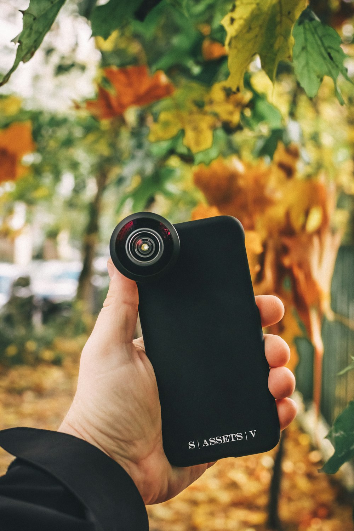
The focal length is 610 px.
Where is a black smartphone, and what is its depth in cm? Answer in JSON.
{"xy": [201, 335], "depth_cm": 36.0}
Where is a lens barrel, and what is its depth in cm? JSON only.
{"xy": [144, 246], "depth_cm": 33.7}
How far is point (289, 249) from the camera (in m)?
0.42
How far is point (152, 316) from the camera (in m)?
0.36
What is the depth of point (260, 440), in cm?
35.1
